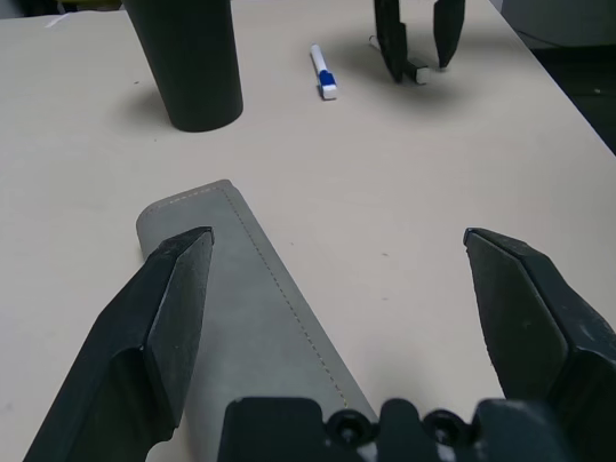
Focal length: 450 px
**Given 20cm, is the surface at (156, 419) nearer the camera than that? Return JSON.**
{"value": true}

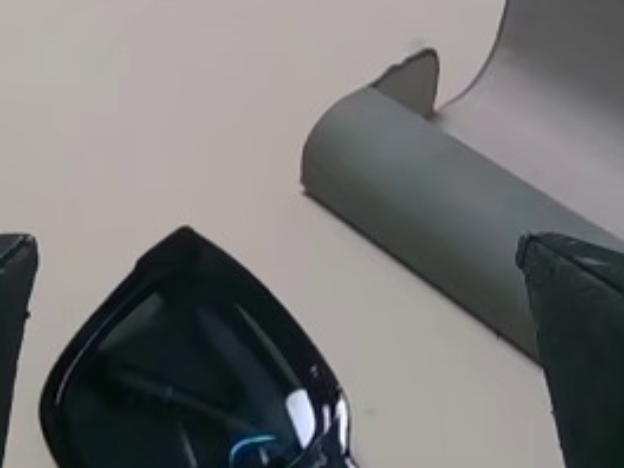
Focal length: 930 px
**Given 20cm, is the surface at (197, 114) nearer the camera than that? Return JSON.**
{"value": false}

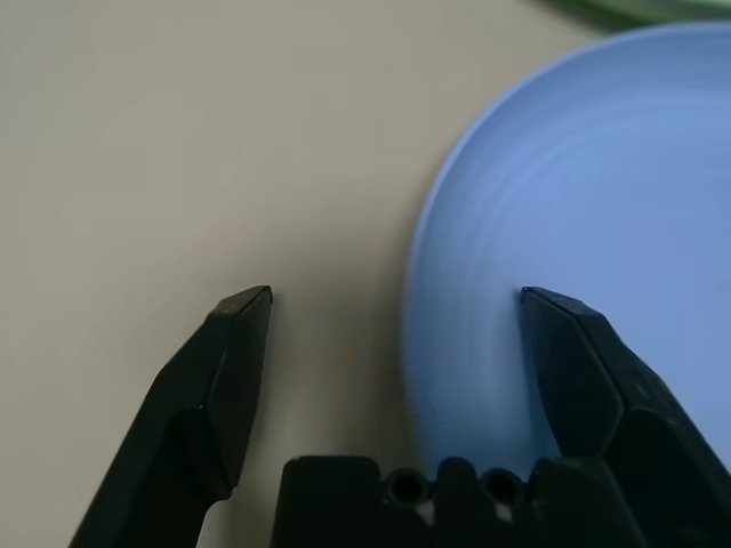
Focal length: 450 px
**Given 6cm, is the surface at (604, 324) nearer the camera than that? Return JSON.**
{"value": false}

